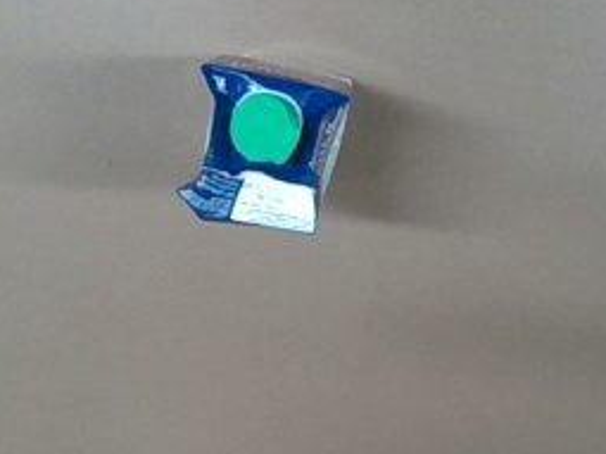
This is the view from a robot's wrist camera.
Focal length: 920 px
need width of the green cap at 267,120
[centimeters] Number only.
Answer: 3.4
